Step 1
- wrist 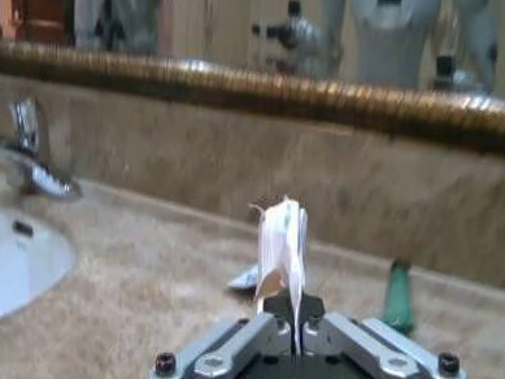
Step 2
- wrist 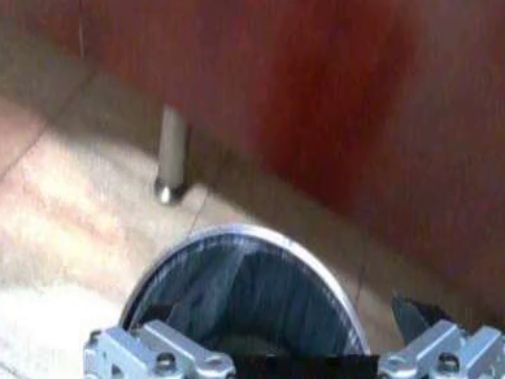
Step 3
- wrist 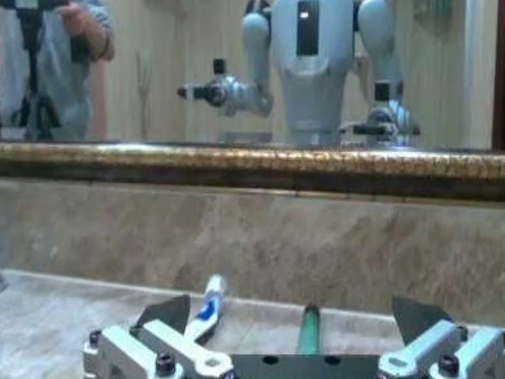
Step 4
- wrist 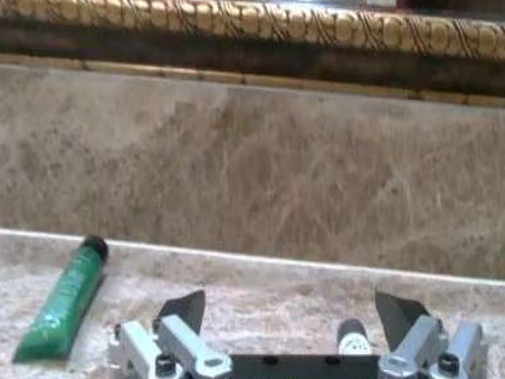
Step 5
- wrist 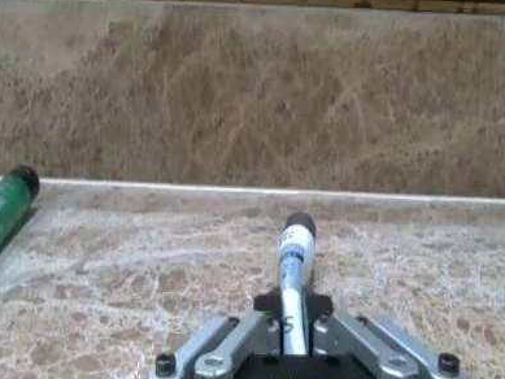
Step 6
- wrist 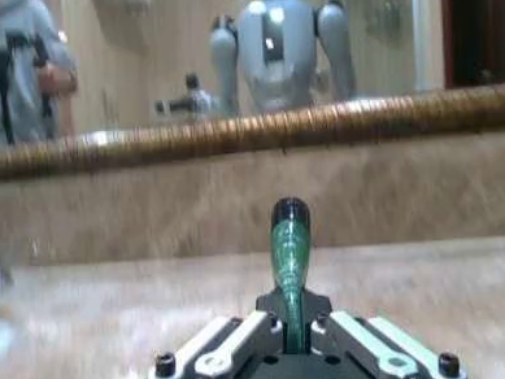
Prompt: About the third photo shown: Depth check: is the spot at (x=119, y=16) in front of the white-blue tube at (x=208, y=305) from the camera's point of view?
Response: no

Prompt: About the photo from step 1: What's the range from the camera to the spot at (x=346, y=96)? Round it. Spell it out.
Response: fifty-five centimetres

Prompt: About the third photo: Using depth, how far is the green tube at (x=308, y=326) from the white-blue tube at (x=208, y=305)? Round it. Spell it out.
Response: fourteen centimetres

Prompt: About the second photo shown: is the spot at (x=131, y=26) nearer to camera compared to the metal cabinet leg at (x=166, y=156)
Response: yes

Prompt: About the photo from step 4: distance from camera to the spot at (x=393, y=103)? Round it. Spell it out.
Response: thirty-seven centimetres

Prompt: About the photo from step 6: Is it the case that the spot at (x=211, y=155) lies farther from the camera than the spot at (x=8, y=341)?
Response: yes

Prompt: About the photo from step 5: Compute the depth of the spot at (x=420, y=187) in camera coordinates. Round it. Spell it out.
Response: thirty-eight centimetres

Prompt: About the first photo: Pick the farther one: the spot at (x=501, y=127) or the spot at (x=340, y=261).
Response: the spot at (x=340, y=261)

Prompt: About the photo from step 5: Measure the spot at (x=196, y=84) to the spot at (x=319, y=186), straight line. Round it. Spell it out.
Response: thirteen centimetres

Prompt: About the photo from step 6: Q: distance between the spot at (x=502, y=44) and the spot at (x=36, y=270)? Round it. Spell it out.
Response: one hundred forty-four centimetres

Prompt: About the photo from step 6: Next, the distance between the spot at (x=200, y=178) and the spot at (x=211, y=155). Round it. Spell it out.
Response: four centimetres

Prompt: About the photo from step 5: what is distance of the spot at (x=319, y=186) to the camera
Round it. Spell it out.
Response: thirty-eight centimetres

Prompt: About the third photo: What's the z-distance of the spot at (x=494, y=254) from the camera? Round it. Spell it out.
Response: fifty-four centimetres

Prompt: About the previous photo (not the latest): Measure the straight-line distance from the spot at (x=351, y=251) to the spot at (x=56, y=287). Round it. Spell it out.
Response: nineteen centimetres

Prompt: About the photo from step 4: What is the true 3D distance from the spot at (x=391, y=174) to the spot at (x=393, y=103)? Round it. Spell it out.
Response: five centimetres

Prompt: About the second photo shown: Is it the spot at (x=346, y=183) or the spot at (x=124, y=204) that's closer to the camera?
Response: the spot at (x=346, y=183)

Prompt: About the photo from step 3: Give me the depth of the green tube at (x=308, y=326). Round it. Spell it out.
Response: fifty-three centimetres

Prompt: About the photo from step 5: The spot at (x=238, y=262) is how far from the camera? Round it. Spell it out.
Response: twenty-eight centimetres

